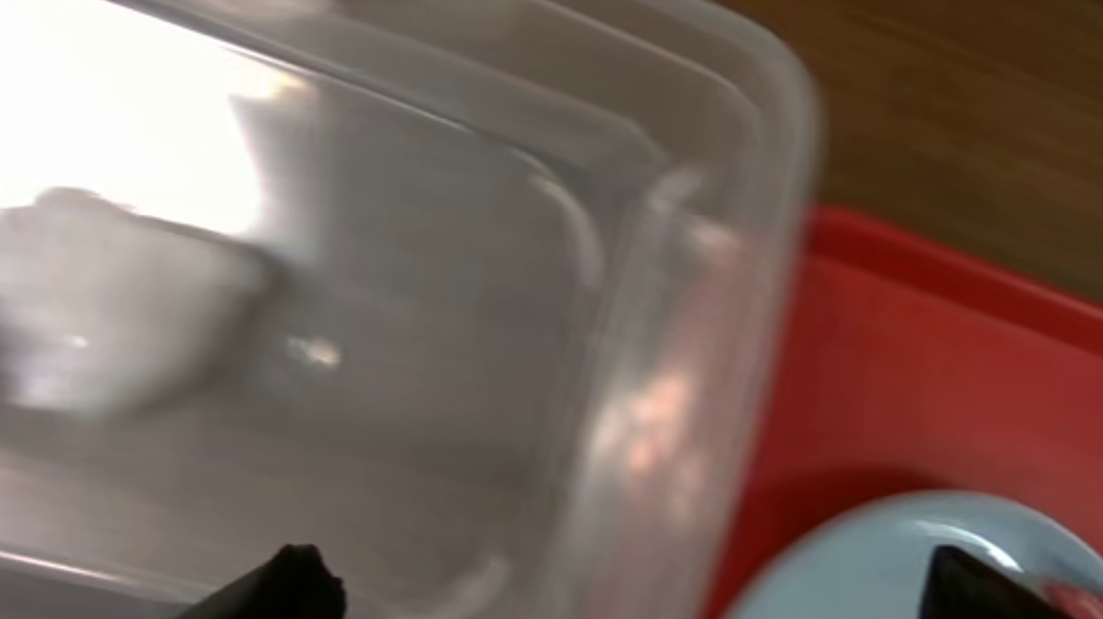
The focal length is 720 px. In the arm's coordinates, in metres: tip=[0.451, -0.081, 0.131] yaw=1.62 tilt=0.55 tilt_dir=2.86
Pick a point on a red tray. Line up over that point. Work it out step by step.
Red tray: at (965, 383)
Where the gripper would land: (546, 459)
Gap right in the image: about 0.152 m
Gap up in the image: about 0.025 m
Image right, in the arm's axes = (cos(yaw), sin(yaw)) = (cos(1.62), sin(1.62)) = (-0.049, 0.999)
Image up, in the arm's axes = (-sin(yaw), cos(yaw)) = (-0.999, -0.049)
Move = gap right * image right + gap up * image up = 0.152 * (-0.049, 0.999) + 0.025 * (-0.999, -0.049) = (-0.032, 0.151) m
Goal = tip + move = (0.451, -0.081) + (-0.032, 0.151) = (0.419, 0.070) m
Distance to move = sqrt((-0.032)^2 + 0.151^2) = 0.154 m
Lined up to begin with (within 0.02 m)? 0.154 >= 0.02, so no
